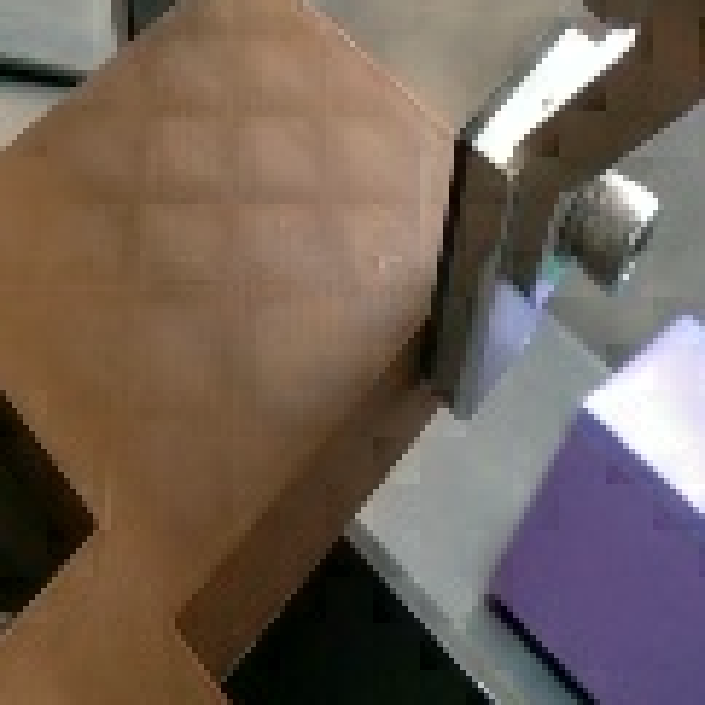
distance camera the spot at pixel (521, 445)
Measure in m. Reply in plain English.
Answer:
Estimated at 0.379 m.
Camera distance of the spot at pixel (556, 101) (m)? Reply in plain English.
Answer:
Roughly 0.115 m.
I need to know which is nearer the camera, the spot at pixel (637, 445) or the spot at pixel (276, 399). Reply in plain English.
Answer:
The spot at pixel (276, 399) is nearer.
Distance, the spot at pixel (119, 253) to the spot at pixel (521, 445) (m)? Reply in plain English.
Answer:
About 0.272 m apart.
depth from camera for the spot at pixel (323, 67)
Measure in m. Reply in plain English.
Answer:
Maybe 0.149 m.
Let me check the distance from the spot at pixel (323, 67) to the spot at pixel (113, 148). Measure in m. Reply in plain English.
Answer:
Looks like 0.036 m.
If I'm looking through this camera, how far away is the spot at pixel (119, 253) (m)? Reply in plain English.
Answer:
0.130 m from the camera.
